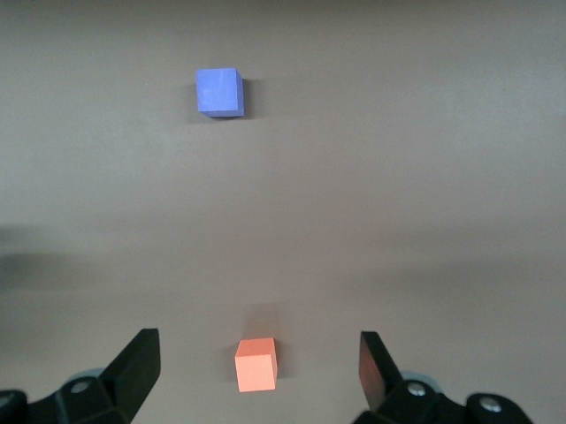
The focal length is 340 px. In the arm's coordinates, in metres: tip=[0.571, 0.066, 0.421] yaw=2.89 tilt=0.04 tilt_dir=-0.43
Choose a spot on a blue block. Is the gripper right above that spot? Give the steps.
Blue block: at (218, 86)
Where the gripper would land: (287, 221)
Gap right in the image ≈ -0.095 m
Gap up in the image ≈ 0.210 m
Image right, in the arm's axes = (cos(yaw), sin(yaw)) = (cos(2.89), sin(2.89)) = (-0.969, 0.249)
Image up, in the arm's axes = (-sin(yaw), cos(yaw)) = (-0.249, -0.969)
Move = gap right × image right + gap up × image up = -0.095 × (-0.969, 0.249) + 0.210 × (-0.249, -0.969) = (0.040, -0.227) m
New position = tip + move = (0.571, 0.066) + (0.040, -0.227) = (0.611, -0.161) m
Length of the move = √(0.040² + (-0.227)²) = 0.230 m
Lined up (within 0.02 m)? 0.230 ≥ 0.02, so no
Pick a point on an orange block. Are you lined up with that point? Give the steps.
Orange block: at (256, 361)
Where the gripper would land: (287, 221)
Gap right in the image ≈ -0.052 m
Gap up in the image ≈ -0.228 m
Image right, in the arm's axes = (cos(yaw), sin(yaw)) = (cos(2.89), sin(2.89)) = (-0.969, 0.249)
Image up, in the arm's axes = (-sin(yaw), cos(yaw)) = (-0.249, -0.969)
Move = gap right × image right + gap up × image up = -0.052 × (-0.969, 0.249) + (-0.228) × (-0.249, -0.969) = (0.107, 0.208) m
New position = tip + move = (0.571, 0.066) + (0.107, 0.208) = (0.678, 0.274) m
Length of the move = √(0.107² + 0.208²) = 0.234 m
Lined up (within 0.02 m)? 0.234 ≥ 0.02, so no
